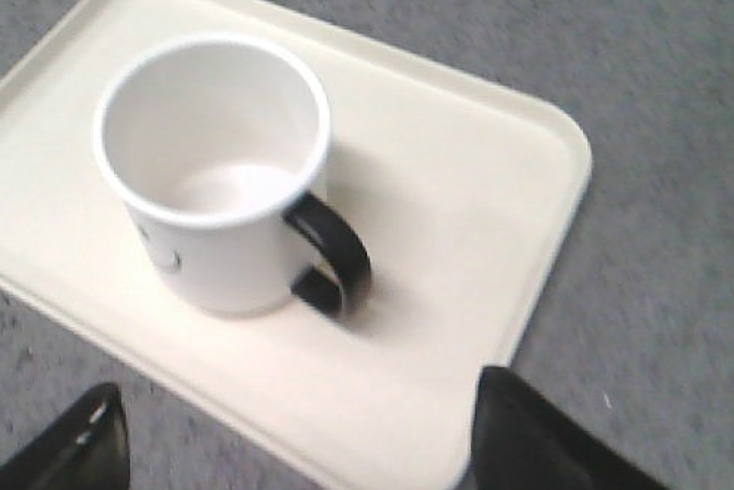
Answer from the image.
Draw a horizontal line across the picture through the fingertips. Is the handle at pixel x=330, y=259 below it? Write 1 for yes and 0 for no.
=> 0
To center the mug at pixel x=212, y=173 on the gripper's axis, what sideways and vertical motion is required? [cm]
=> left: 4.9cm, down: 3.6cm
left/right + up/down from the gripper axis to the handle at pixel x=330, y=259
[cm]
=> right: 1.0cm, down: 3.9cm
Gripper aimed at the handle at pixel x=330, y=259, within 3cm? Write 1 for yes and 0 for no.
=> 0
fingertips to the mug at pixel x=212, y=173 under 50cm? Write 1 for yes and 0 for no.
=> 1
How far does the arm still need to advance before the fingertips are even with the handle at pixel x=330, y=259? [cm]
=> 16.5cm
